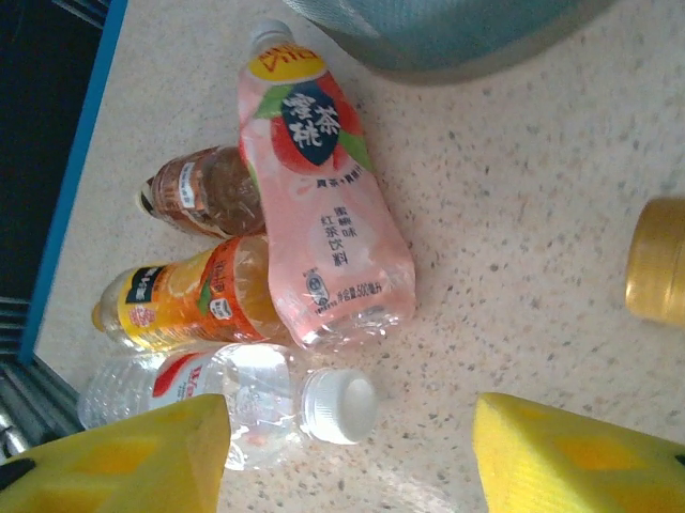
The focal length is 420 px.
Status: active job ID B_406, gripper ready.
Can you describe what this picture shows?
Several plastic drink bottles lie on a pale speckled surface in front of two yellow gripper fingers, with a teal object at the top and a gold-colored object at the right.
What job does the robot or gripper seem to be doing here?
Probably picking up or sorting items
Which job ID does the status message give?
B_406
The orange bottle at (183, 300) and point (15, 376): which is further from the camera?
Point (15, 376) sits farther back.
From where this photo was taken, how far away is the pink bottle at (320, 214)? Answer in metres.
It's 0.188 m away.
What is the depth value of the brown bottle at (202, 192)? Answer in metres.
The camera is 0.243 m from the brown bottle at (202, 192).
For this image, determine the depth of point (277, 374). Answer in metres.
It's about 0.211 m away.
